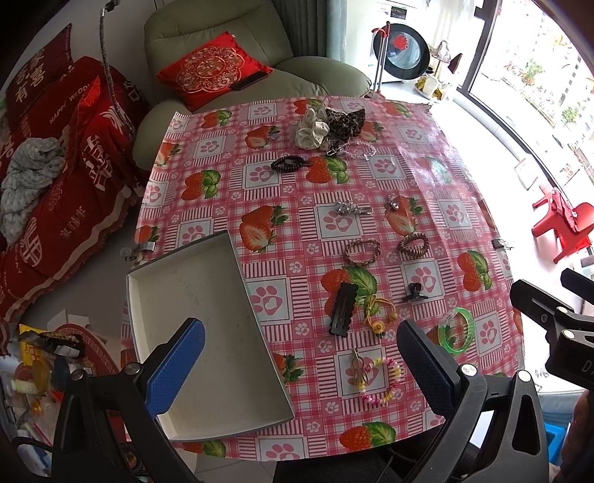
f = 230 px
Query: In this image, is the surface at (x=329, y=167) over 30 cm away from the camera? True or false?
Result: True
Query: Estimate the camera's range to the strawberry tablecloth seen at (x=371, y=178). Use a full sentence.
Result: The strawberry tablecloth seen at (x=371, y=178) is at a depth of 41.6 cm.
Query: Is the surface at (x=268, y=424) at a shallower depth than the surface at (x=477, y=279)? True or false?
Result: True
Query: How far away from the viewer does the surface at (x=156, y=289) sit? Use a full sentence.
Result: The distance from the camera to the surface at (x=156, y=289) is 33.5 cm.
Query: Which is nearest the camera out of the surface at (x=216, y=106) and the surface at (x=464, y=275)? Use a full sentence.
Result: Of the surface at (x=216, y=106) and the surface at (x=464, y=275), the shallower in depth is the surface at (x=464, y=275).
Query: Depth of the surface at (x=482, y=310) from the viewer? Use a full sentence.
Result: Seen from the camera, the surface at (x=482, y=310) lies at a depth of 30.6 cm.
